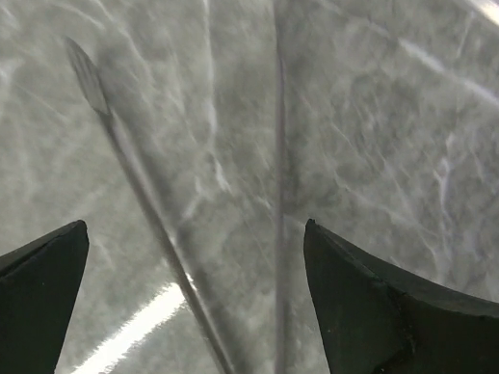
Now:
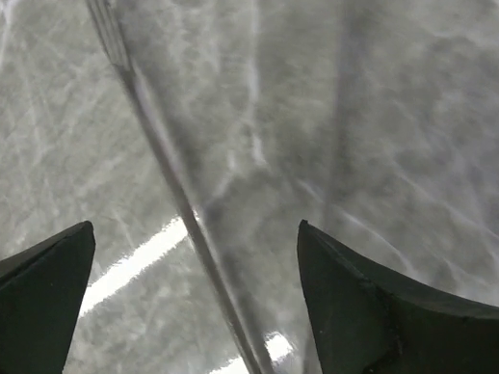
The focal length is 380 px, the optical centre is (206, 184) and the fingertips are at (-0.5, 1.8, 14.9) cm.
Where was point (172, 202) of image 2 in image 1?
[148, 226]
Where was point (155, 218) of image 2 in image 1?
[133, 242]
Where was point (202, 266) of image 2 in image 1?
[177, 282]
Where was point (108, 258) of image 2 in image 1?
[92, 283]
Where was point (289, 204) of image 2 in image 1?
[251, 219]
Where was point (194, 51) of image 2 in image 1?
[162, 96]
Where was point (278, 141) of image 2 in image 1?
[237, 165]
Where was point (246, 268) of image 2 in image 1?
[216, 280]
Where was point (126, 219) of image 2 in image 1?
[107, 244]
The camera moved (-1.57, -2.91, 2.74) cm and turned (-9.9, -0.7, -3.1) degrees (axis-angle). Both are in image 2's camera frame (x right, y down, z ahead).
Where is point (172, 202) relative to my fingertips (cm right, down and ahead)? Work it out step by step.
In image 1: (148, 226)
Lens distortion: small
With the camera's turn undone = (148, 226) rotated by (9.9, 0.7, 3.1) degrees = (153, 157)
Shift in y = 157 − 202 = -45 px
Pixels from centre = 157 − 184 = -27 px
Depth = (focal length × move down − pixels from centre × move ahead) / shift = (380 × (-2.91) − (-27) × 2.74) / (-45) = (-1105.8 − (-73.98)) / (-45) = -1031.82 / (-45) = 22.9 cm
Right of the camera = (x − centre x) × depth / focal length = (172 − 206) × 22.9 / 380 = -2.0 cm
Down from the camera = (y − centre y) × depth / focal length = (202 − 184) × 22.9 / 380 = 1.1 cm
Offset = (right, down, depth) − fingertips = (-2.0, 1.1, 22.9) − (-0.5, 1.8, 14.9) = (-1.5, -0.7, 8.0) cm
Would closing now pinch that exact spot? no
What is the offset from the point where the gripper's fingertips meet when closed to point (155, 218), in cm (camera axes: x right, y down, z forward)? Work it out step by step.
In image 1: (133, 242)
Lens distortion: small
With the camera's turn undone = (133, 242) rotated by (9.9, 0.7, 3.1) degrees = (137, 172)
Shift in y = 172 − 218 = -46 px
Pixels from centre = 172 − 184 = -12 px
Depth = (focal length × move down − pixels from centre × move ahead) / shift = (380 × (-2.91) − (-12) × 2.74) / (-46) = (-1105.8 − (-32.88)) / (-46) = -1072.92 / (-46) = 23.3 cm
Right of the camera = (x − centre x) × depth / focal length = (155 − 206) × 23.3 / 380 = -3.1 cm
Down from the camera = (y − centre y) × depth / focal length = (218 − 184) × 23.3 / 380 = 2.1 cm
Offset = (right, down, depth) − fingertips = (-3.1, 2.1, 23.3) − (-0.5, 1.8, 14.9) = (-2.6, 0.3, 8.4) cm
Would closing now pinch that exact spot? no
